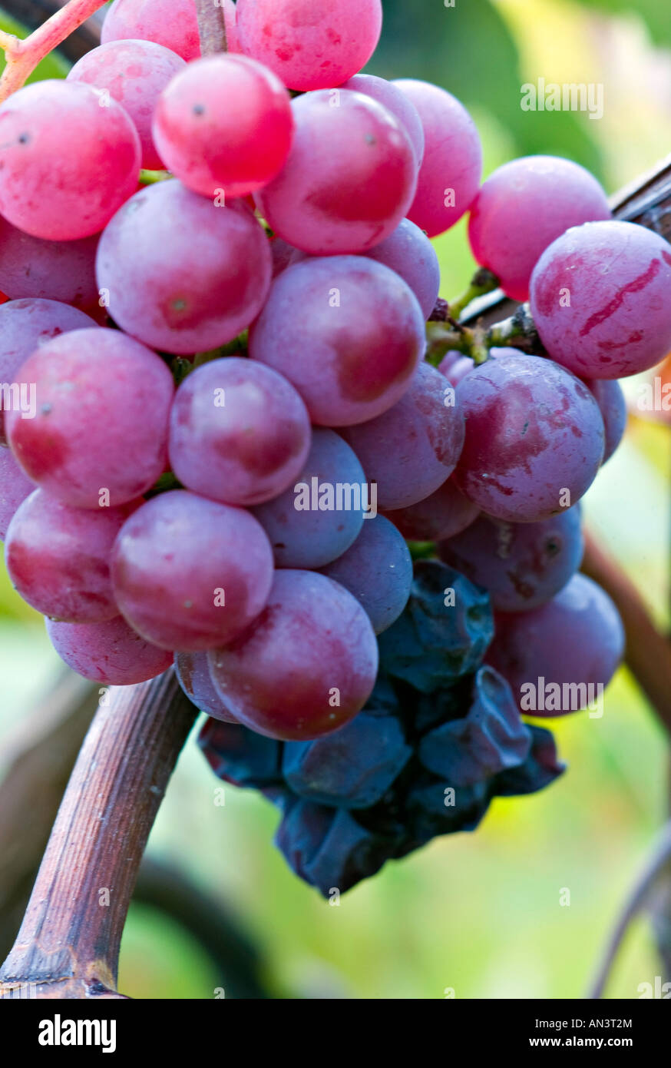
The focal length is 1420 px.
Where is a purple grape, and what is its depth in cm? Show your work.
Pixel: (342, 336)
Edges: (279, 276), (401, 395)
Size in the image = sqrt((401 - 279)^2 + (395 - 276)^2) = 170 px
Physical size: about 1.9 cm
Depth = focal length * physical size / size in the image = 1420 * 1.9 / 170 = 15.9 cm
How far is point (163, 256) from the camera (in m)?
0.154
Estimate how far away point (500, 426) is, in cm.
18.3
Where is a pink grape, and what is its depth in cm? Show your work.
Pixel: (94, 419)
Edges: (84, 506), (103, 327)
Size in the image = sqrt((103 - 84)^2 + (506 - 327)^2) = 180 px
Physical size: about 2.0 cm
Depth = focal length * physical size / size in the image = 1420 * 2.0 / 180 = 15.8 cm
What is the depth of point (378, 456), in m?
0.177
